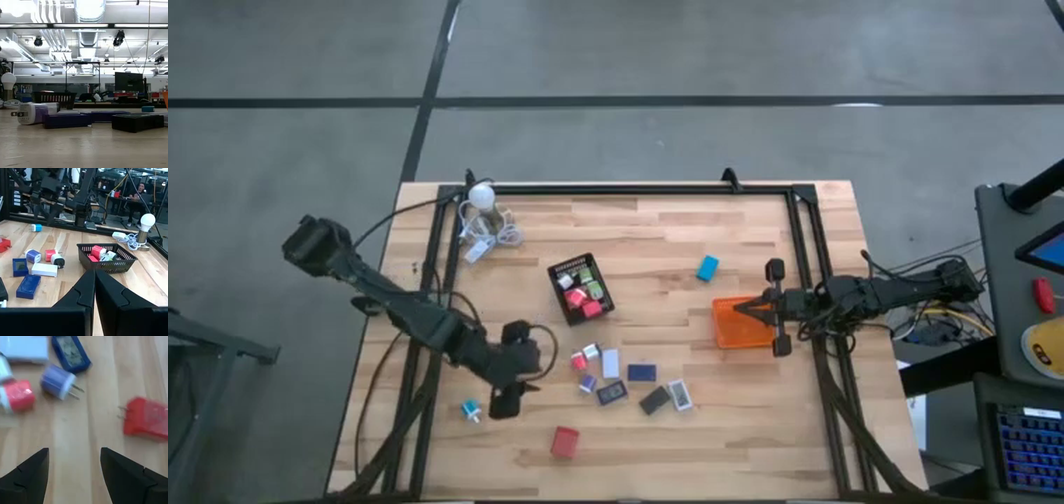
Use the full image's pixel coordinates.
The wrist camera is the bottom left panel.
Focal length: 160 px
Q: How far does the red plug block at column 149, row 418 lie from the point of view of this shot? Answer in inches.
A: 7.4 inches
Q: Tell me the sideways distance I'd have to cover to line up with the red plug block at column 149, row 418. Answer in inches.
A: right 3.7 inches
